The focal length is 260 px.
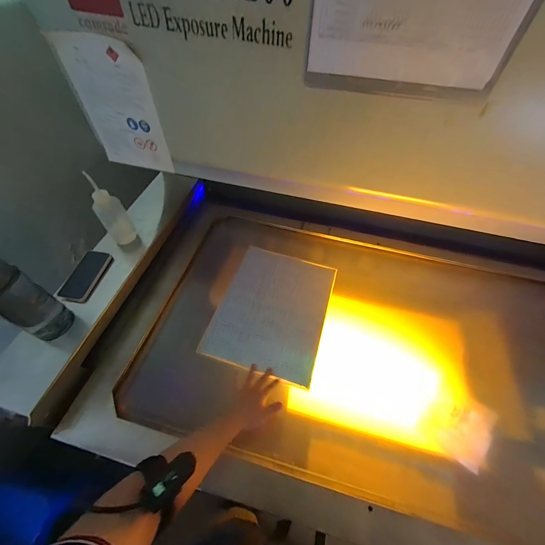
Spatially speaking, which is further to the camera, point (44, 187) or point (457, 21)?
point (44, 187)

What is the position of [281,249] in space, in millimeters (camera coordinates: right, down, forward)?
(37, -95, 1086)

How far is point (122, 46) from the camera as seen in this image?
52.5 centimetres

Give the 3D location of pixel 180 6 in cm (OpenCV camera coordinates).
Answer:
(-15.8, -45.7, 45.4)

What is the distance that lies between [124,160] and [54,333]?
19.01 inches

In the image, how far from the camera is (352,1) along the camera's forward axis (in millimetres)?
400

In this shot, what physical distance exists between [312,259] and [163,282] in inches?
22.85

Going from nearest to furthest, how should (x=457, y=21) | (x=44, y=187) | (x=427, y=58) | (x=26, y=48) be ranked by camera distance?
(x=457, y=21) < (x=427, y=58) < (x=26, y=48) < (x=44, y=187)

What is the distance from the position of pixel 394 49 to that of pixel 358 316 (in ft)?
2.717

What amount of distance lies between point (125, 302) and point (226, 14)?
691 millimetres

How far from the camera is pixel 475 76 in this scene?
1.398 feet

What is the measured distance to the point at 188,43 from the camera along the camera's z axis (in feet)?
1.621

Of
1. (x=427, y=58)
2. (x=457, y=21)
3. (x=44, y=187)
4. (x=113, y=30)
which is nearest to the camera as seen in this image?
(x=457, y=21)

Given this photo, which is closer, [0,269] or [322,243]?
[0,269]

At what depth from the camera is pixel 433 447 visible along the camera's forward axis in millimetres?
756

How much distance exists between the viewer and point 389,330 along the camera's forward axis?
0.983 m

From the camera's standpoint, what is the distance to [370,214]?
3.311 feet

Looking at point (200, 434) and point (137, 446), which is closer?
point (200, 434)

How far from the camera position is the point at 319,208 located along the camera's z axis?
3.436ft

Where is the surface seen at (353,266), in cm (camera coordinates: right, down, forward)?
(32.7, -2.5, 106.4)

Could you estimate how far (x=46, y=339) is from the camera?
61.0 centimetres

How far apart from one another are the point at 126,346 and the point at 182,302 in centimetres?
19.8

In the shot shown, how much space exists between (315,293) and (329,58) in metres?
0.583
